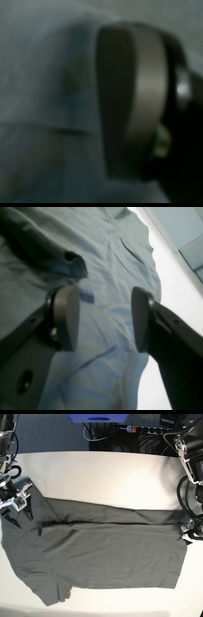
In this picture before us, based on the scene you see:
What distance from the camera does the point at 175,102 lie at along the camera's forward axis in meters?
0.087

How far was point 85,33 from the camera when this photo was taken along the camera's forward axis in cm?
15.2

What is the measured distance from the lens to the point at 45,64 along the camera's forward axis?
140 mm

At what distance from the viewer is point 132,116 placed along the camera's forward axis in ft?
0.287

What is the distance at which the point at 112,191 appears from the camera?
0.164 m

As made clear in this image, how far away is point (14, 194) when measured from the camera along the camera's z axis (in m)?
0.157

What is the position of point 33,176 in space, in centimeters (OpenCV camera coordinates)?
(-2.7, 3.0, 15.2)

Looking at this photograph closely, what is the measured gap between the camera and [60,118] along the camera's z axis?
0.144 meters

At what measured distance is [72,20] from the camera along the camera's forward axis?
0.497 ft

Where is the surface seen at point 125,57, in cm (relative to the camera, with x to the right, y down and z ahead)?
(0.5, -1.1, 9.2)

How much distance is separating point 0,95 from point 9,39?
0.022 meters

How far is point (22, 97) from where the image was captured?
13.9cm

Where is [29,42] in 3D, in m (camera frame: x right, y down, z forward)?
(-0.027, -0.022, 0.141)
